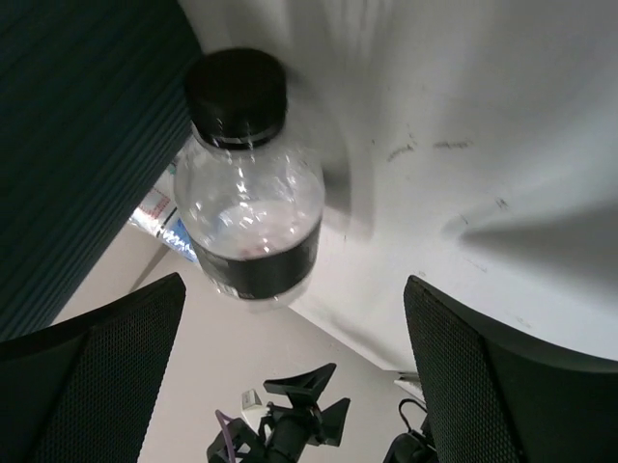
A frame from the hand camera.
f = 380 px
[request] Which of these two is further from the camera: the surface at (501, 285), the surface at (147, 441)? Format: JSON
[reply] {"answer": "surface at (147, 441)"}
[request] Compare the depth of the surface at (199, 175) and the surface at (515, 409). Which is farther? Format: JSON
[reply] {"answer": "surface at (199, 175)"}
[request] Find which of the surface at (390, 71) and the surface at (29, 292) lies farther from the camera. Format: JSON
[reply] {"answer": "surface at (29, 292)"}
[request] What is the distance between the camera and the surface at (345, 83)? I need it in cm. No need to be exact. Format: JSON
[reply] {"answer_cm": 11}
